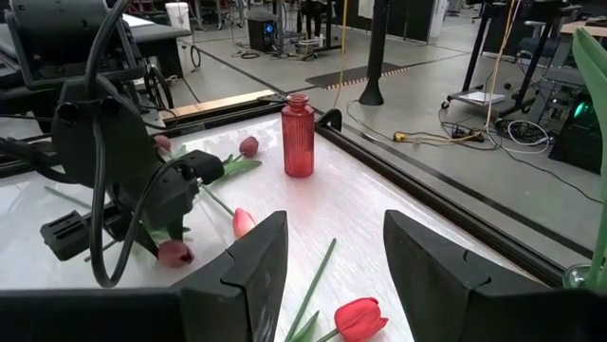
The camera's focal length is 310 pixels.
[request] What is the position of the flower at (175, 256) expressed in the camera frame? Axes: x right, y up, z backward. Answer in m.
[reply] (-0.152, -0.097, -0.353)
